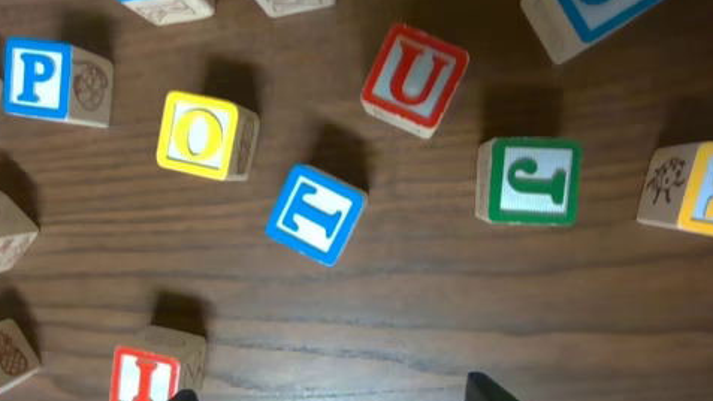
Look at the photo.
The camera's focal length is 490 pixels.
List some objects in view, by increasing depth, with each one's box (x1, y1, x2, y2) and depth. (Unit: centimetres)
- wooden letter block: [477, 138, 581, 226], 17.1 cm
- wooden letter block: [362, 24, 469, 139], 17.3 cm
- wooden letter block: [266, 165, 366, 266], 18.4 cm
- wooden letter block: [157, 91, 260, 181], 18.7 cm
- wooden letter block: [3, 37, 114, 127], 19.5 cm

